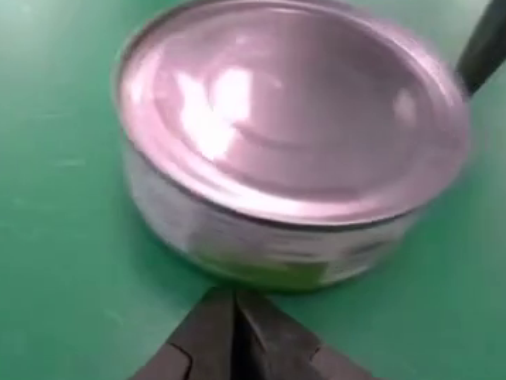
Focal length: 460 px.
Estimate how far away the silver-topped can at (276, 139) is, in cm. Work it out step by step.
Actual size ≈ 7.1 cm
Edges: (127, 139), (468, 139)
Size in the image = 468 - 127 = 341 px
Distance = focal length · actual size / size in the image = 460 · 7.1 / 341 = 9.6 cm
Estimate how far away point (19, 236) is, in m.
0.119
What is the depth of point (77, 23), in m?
0.176
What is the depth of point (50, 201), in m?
0.126
